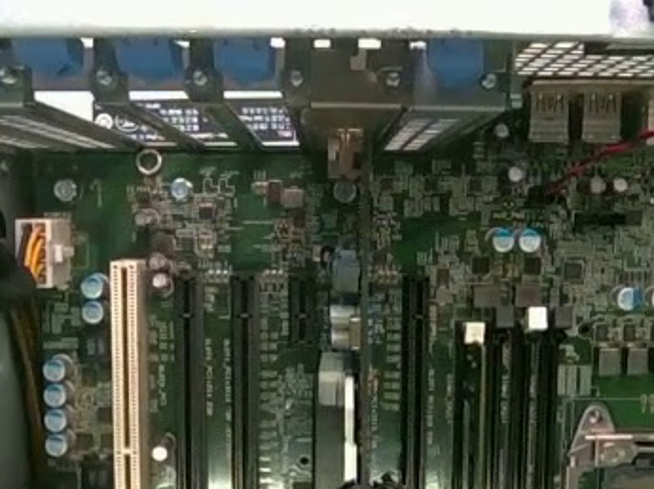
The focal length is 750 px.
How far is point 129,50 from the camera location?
0.480 ft

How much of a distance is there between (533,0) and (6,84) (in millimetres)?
108

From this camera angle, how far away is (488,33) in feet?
0.39

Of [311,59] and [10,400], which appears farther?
[10,400]

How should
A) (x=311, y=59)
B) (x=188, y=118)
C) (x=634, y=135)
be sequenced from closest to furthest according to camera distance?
(x=311, y=59)
(x=188, y=118)
(x=634, y=135)

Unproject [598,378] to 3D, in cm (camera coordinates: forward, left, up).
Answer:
(27.0, -10.0, -4.9)

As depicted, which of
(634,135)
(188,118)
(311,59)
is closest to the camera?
(311,59)

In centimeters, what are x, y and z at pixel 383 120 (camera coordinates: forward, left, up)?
(18.3, -1.4, 3.0)

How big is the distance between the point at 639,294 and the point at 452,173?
0.263 feet

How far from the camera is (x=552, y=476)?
0.887 feet

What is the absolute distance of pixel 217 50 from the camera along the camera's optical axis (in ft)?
0.48

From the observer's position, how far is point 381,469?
0.27 metres

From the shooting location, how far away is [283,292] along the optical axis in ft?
0.88

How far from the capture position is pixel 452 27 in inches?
4.70

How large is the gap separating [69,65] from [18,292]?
94 millimetres

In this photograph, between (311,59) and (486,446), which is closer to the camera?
(311,59)

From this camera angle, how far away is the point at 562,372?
0.27 meters

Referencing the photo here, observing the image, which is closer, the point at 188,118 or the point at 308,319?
the point at 188,118

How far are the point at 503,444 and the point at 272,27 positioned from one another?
0.652 ft

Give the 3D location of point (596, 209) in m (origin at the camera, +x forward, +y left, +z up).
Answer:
(0.268, -0.097, 0.012)

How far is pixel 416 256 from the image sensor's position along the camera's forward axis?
0.27 metres

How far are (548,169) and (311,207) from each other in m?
0.09

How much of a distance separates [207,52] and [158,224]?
121 millimetres
